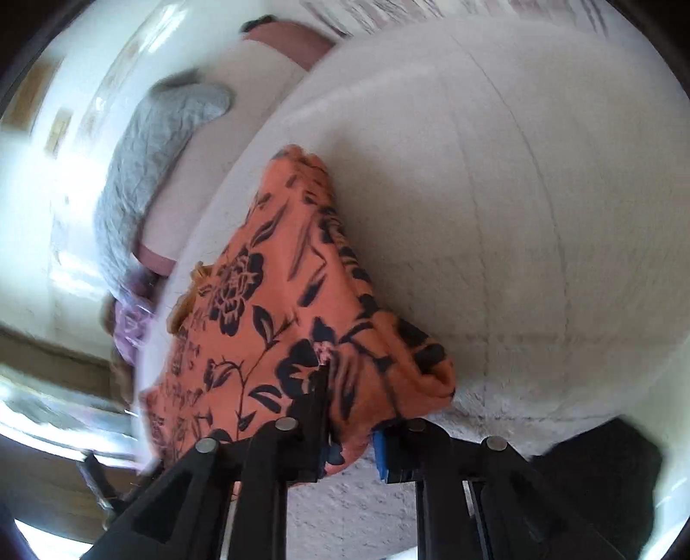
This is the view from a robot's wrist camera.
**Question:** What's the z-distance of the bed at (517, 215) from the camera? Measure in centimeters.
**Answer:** Around 10.6 cm

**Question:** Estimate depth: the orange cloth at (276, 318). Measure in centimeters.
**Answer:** Around 14.4 cm

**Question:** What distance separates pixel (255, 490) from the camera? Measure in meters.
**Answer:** Around 0.051 m

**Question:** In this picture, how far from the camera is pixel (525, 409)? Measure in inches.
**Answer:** Around 3.3 in

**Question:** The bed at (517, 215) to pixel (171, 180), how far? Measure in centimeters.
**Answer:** Around 67.3 cm

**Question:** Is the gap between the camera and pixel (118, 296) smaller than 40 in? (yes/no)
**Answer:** Yes

